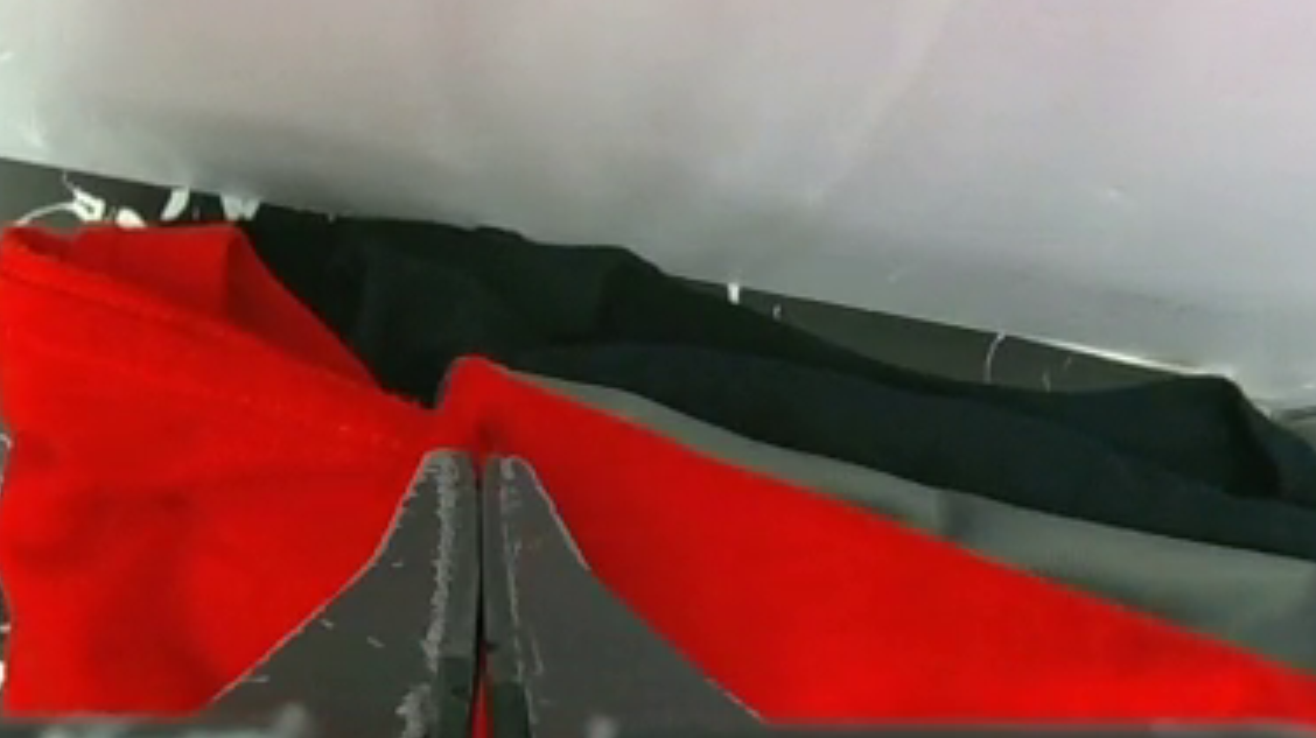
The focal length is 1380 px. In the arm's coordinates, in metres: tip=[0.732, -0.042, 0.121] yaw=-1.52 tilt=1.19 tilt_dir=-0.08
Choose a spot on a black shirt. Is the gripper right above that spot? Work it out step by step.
Black shirt: at (761, 351)
Where the gripper would land: (316, 585)
Gap right in the image ≈ 0.078 m
Gap up in the image ≈ 0.042 m
Image right, in the arm's axes = (cos(yaw), sin(yaw)) = (cos(-1.52), sin(-1.52)) = (0.051, -0.999)
Image up, in the arm's axes = (-sin(yaw), cos(yaw)) = (0.999, 0.051)
Move = gap right · image right + gap up · image up = 0.078 · (0.051, -0.999) + 0.042 · (0.999, 0.051) = (0.046, -0.076) m
Goal = tip + move = (0.732, -0.042) + (0.046, -0.076) = (0.778, -0.118) m
Distance to move = √(0.046² + (-0.076)²) = 0.089 m
Lined up (within 0.02 m)? 0.089 ≥ 0.02, so no
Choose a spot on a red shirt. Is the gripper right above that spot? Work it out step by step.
Red shirt: at (166, 508)
Where the gripper would land: (316, 585)
Gap right in the image ≈ -0.030 m
Gap up in the image ≈ 0.004 m
Image right, in the arm's axes = (cos(yaw), sin(yaw)) = (cos(-1.52), sin(-1.52)) = (0.051, -0.999)
Image up, in the arm's axes = (-sin(yaw), cos(yaw)) = (0.999, 0.051)
Move = gap right · image right + gap up · image up = -0.030 · (0.051, -0.999) + 0.004 · (0.999, 0.051) = (0.002, 0.030) m
Goal = tip + move = (0.732, -0.042) + (0.002, 0.030) = (0.734, -0.012) m
Distance to move = √(0.002² + 0.030²) = 0.030 m
Lined up (within 0.02 m)? 0.030 ≥ 0.02, so no
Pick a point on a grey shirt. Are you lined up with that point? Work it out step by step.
Grey shirt: at (1181, 561)
Where the gripper would land: (316, 585)
Gap right in the image ≈ 0.146 m
Gap up in the image ≈ 0.003 m
Image right, in the arm's axes = (cos(yaw), sin(yaw)) = (cos(-1.52), sin(-1.52)) = (0.051, -0.999)
Image up, in the arm's axes = (-sin(yaw), cos(yaw)) = (0.999, 0.051)
Move = gap right · image right + gap up · image up = 0.146 · (0.051, -0.999) + 0.003 · (0.999, 0.051) = (0.010, -0.146) m
Goal = tip + move = (0.732, -0.042) + (0.010, -0.146) = (0.742, -0.188) m
Distance to move = √(0.010² + (-0.146)²) = 0.146 m
Lined up (within 0.02 m)? 0.146 ≥ 0.02, so no
